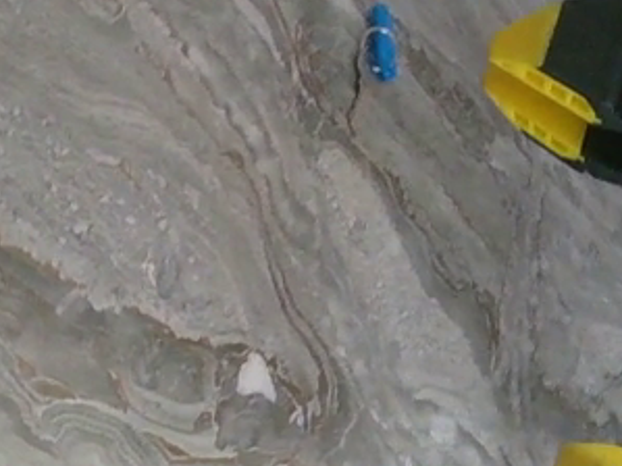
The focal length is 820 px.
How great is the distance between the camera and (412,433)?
1.315ft

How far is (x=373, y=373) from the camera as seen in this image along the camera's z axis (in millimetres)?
387

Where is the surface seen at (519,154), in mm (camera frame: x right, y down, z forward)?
(137, -53, 567)

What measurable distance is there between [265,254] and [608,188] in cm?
41.8

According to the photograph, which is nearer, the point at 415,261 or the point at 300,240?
the point at 300,240

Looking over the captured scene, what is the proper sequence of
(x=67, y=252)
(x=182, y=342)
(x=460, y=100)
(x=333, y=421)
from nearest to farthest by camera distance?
(x=67, y=252) < (x=182, y=342) < (x=333, y=421) < (x=460, y=100)

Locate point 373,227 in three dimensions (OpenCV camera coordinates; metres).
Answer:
(0.030, -0.003, 0.414)

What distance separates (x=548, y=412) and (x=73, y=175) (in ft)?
1.130

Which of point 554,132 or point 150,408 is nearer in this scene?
point 150,408

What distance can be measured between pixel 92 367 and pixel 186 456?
50 millimetres

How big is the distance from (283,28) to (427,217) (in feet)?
0.436

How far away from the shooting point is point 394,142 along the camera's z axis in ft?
1.468

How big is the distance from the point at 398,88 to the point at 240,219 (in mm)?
166

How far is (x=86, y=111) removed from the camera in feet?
0.944

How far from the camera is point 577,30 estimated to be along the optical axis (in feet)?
1.276

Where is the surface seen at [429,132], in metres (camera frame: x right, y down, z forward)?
(0.067, -0.058, 0.481)

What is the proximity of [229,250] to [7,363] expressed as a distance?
11.1 centimetres

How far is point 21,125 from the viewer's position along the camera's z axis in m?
0.265

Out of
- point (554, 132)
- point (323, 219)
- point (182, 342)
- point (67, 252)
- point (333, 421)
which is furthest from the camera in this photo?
point (554, 132)

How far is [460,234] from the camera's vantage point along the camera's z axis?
0.480 meters

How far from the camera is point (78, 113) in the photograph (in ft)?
0.935

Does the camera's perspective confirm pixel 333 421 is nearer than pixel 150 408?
No

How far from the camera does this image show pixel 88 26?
0.297 m
